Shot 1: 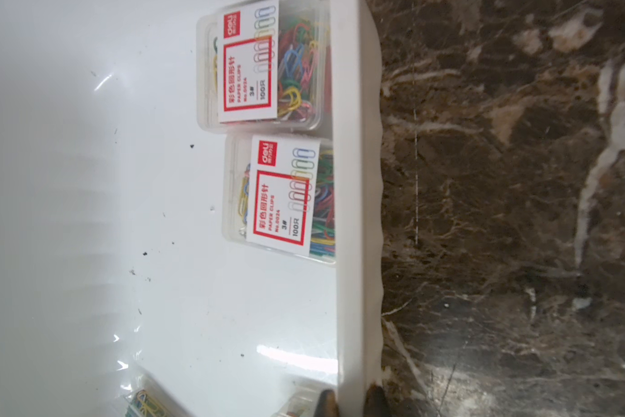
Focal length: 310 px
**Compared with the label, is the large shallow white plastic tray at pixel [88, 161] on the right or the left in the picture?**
left

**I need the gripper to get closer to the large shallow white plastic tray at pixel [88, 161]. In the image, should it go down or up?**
up

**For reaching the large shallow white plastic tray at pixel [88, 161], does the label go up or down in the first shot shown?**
down

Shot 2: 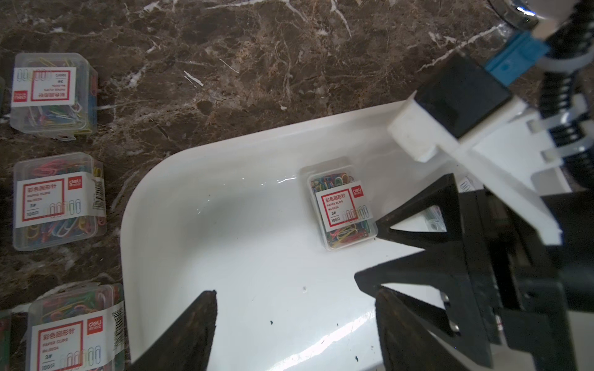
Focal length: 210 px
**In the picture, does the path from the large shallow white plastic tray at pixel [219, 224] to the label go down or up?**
up

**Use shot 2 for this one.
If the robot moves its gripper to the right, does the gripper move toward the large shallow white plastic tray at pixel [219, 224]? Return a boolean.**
false

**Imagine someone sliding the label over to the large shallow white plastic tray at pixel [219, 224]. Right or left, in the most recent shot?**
right

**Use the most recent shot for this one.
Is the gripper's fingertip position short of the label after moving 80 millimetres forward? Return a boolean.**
true

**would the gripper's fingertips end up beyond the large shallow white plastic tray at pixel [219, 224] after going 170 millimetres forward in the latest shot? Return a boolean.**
true

